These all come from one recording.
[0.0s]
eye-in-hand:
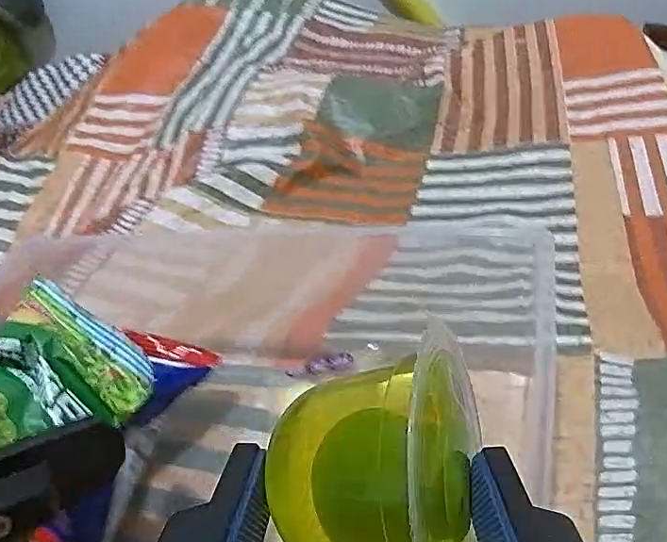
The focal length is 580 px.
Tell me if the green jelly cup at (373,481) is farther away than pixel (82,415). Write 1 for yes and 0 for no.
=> 0
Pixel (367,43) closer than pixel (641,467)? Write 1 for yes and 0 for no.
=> 0
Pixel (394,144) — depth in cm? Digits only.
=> 50.9
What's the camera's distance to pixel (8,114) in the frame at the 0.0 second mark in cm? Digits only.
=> 97.2
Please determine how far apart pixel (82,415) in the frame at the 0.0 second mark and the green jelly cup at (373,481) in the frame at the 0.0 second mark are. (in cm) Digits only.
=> 7.5
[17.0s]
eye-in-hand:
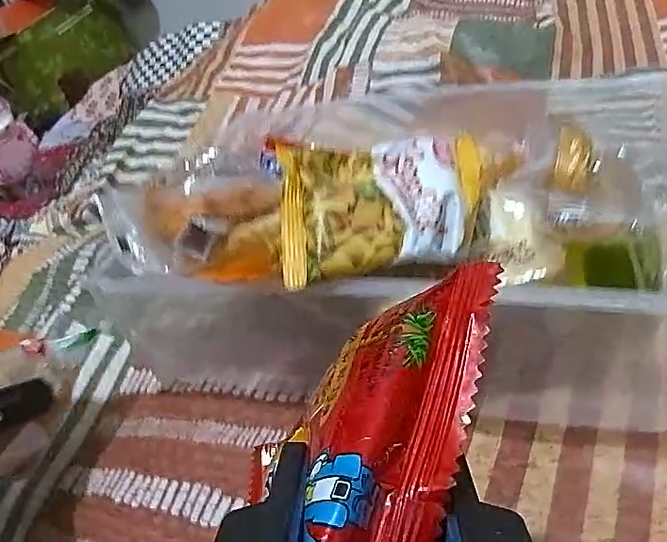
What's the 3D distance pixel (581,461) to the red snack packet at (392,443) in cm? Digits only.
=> 12.4
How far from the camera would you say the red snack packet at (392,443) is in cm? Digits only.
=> 9.8
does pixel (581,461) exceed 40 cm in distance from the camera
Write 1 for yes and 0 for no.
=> 0
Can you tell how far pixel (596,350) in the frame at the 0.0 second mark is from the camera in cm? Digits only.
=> 22.9
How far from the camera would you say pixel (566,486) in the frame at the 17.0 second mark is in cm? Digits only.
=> 18.1
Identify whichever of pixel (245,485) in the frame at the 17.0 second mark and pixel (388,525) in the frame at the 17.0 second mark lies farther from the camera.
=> pixel (245,485) in the frame at the 17.0 second mark
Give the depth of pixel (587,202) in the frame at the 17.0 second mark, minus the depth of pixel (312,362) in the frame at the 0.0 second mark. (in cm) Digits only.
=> -9.0
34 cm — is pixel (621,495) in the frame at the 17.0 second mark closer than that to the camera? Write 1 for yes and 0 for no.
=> 1
